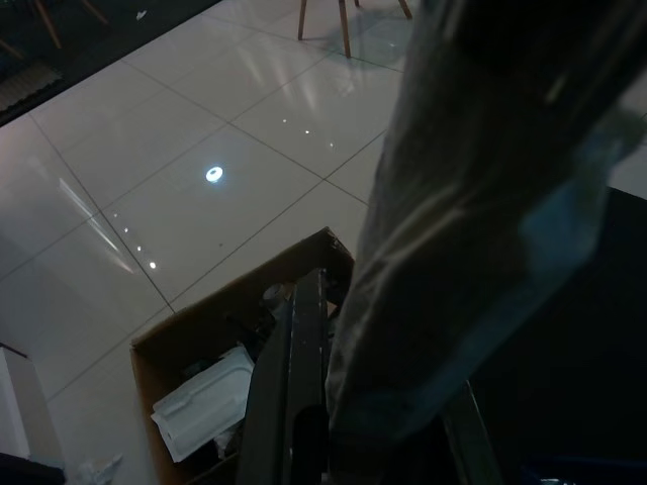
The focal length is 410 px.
Q: Can the camera see the crumpled grey plastic wrapper right now?
A: Yes.
Q: Tell me how far into the scene the point at 130,243 sits, measured from the camera. Use a full sentence.
A: The picture puts the point at 130,243 at a depth of 1.196 m.
Q: From the camera's point of view, how much farther is the point at 137,249 than the point at 300,356? Use a full sentence.
A: The difference in camera distance, the point at 137,249 minus the point at 300,356, is 1.101 m.
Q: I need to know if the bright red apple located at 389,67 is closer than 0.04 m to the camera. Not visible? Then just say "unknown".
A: unknown
